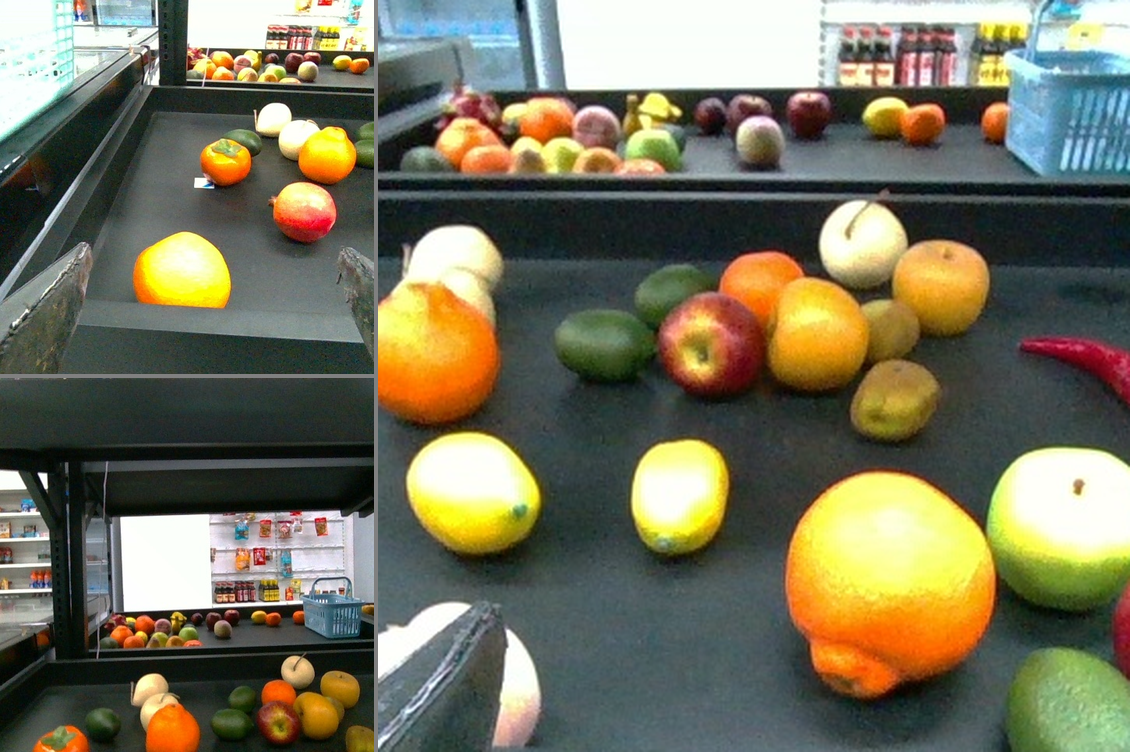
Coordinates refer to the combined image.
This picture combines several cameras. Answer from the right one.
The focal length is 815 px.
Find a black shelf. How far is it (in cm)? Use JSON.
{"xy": [721, 648], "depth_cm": 41.6}
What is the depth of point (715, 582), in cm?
46.1
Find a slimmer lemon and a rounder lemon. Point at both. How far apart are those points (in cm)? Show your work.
Slimmer lemon: pixel (680, 494), depth ~ 47.4 cm
Rounder lemon: pixel (471, 494), depth ~ 45.3 cm
Offset across the image ~ 11.5 cm
Depth offset = 47.4 - 45.3 = 2.1 cm
Straight-line distance = sqrt(offset across the image**2 + depth offset**2) = sqrt(11.5**2 + 2.1**2) = 11.7 cm
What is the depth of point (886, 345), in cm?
68.9
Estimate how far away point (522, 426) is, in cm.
62.0
